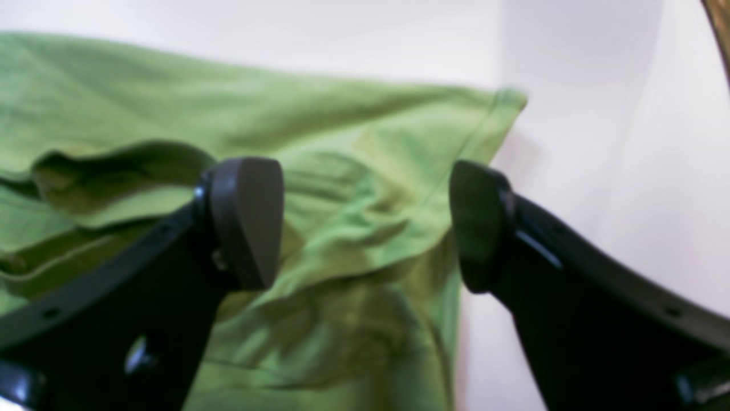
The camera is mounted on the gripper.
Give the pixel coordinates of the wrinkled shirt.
[341, 143]
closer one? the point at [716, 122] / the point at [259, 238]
It looks like the point at [259, 238] is nearer.
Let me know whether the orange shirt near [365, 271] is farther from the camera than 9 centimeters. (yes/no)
No orange shirt in view, so I can't say.
